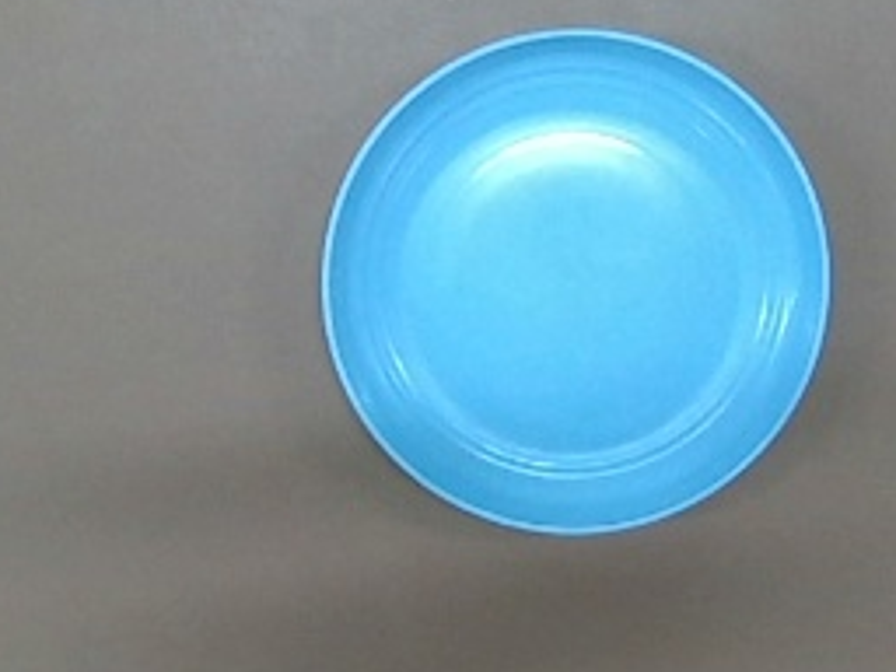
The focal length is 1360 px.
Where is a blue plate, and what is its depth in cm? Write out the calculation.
Position in the image: (579, 253)
Edges: (323, 283), (831, 283)
Size in pixels = 831 - 323 = 508 px
Real size: about 19.7 cm
Distance = focal length * real size / size in pixels = 1360 * 19.7 / 508 = 52.7 cm
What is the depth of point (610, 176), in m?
0.538
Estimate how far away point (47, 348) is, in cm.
55.5
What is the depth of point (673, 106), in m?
0.529
